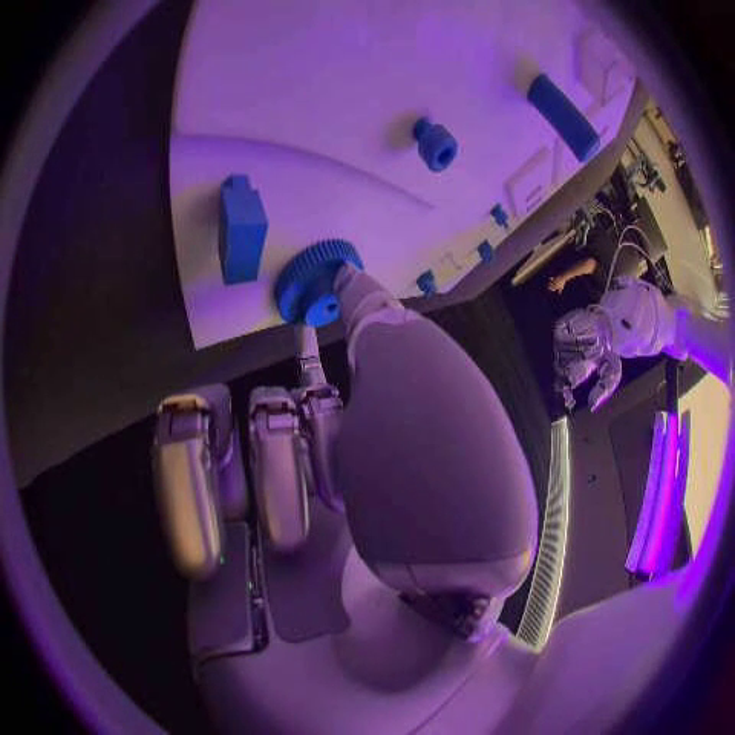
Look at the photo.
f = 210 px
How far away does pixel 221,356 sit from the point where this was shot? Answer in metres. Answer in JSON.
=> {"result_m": 0.147}
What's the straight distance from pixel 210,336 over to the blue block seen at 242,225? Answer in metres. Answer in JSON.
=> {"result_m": 0.098}
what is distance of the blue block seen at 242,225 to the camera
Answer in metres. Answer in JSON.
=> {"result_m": 0.045}
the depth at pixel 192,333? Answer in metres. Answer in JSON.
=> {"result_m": 0.101}
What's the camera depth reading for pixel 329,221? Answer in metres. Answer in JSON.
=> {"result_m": 0.095}
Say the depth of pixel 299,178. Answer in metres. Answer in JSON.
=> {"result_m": 0.066}
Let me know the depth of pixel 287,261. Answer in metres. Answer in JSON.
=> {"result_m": 0.103}
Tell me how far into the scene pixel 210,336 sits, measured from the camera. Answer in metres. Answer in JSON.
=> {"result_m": 0.114}
